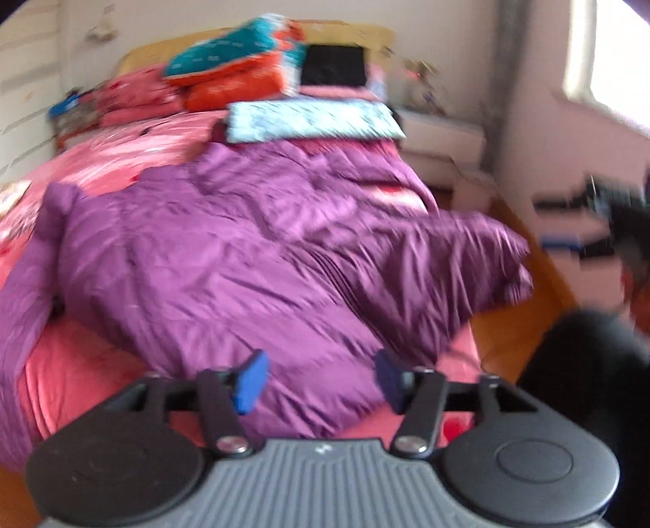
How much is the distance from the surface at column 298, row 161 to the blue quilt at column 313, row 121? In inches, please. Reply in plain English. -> The blue quilt at column 313, row 121 lies at a distance from the surface at column 298, row 161 of about 6.2in.
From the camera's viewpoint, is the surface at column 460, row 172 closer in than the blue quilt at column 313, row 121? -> No.
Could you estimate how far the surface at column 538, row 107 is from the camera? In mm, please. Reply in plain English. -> Relative to the camera, the surface at column 538, row 107 sits at a depth of 1126mm.
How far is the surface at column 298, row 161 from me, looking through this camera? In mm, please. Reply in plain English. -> The depth of the surface at column 298, row 161 is 554mm.
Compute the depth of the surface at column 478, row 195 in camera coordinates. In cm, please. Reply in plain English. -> The surface at column 478, row 195 sits 136.1cm from the camera.
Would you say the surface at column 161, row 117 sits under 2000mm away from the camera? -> Yes.
